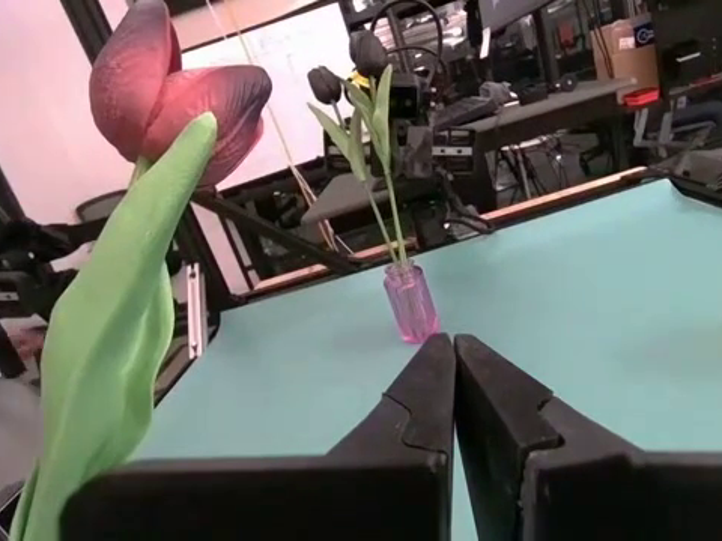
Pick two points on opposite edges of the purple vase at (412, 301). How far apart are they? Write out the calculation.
Actual size ≈ 4.2 cm
Edges: (393, 307), (430, 296)
Size in the image = √((430 - 393)² + (307 - 296)²) = 39 px
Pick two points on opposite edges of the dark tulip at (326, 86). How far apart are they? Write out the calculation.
Actual size ≈ 4.6 cm
Edges: (319, 68), (333, 102)
Size in the image = √((333 - 319)² + (102 - 68)²) = 37 px
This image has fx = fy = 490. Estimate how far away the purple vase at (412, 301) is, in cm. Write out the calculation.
Distance from the camera = focal length × actual size / size in the image = 490 × 4.2 / 39 = 52.8 cm
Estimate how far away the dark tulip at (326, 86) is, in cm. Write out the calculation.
Distance from the camera = focal length × actual size / size in the image = 490 × 4.6 / 37 = 60.9 cm
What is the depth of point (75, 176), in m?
3.074
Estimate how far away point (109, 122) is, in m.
0.126
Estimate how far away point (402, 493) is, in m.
0.035
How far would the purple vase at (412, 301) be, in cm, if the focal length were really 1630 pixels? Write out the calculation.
Distance from the camera = focal length × actual size / size in the image = 1630 × 4.2 / 39 = 175.5 cm
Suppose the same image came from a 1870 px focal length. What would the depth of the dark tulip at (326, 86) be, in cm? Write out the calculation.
Distance from the camera = focal length × actual size / size in the image = 1870 × 4.6 / 37 = 232.5 cm
